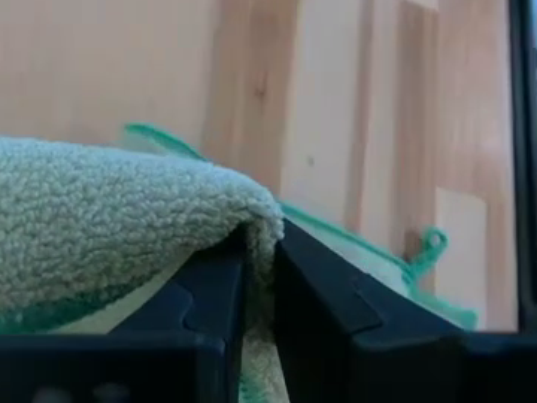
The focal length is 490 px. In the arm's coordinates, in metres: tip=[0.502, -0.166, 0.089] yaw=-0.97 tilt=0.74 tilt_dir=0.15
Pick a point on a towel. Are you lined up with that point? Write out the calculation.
Towel: at (54, 229)
Where the gripper would land if it went straight down: (153, 265)
Gap right in the picture ≈ -0.044 m
Gap up in the picture ≈ -0.002 m
Picture right, in the arm's axes = (cos(yaw), sin(yaw)) = (cos(-0.97), sin(-0.97)) = (0.565, -0.825)
Picture up, in the arm's axes = (-sin(yaw), cos(yaw)) = (0.825, 0.565)
Move = gap right × picture right + gap up × picture up = -0.044 × (0.565, -0.825) + (-0.002) × (0.825, 0.565) = (-0.027, 0.035) m
Goal = tip + move = (0.502, -0.166) + (-0.027, 0.035) = (0.475, -0.131) m
Distance to move = √((-0.027)² + 0.035²) = 0.044 m
Lined up (within 0.02 m)? 0.044 ≥ 0.02, so no
